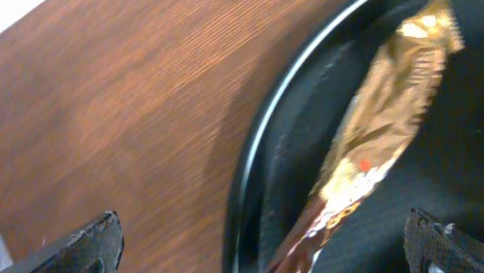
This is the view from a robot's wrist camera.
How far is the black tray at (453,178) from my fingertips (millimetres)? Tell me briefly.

Roughly 132 mm.

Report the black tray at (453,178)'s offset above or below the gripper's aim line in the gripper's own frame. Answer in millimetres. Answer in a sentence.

It's 36 mm down in the gripper's frame.

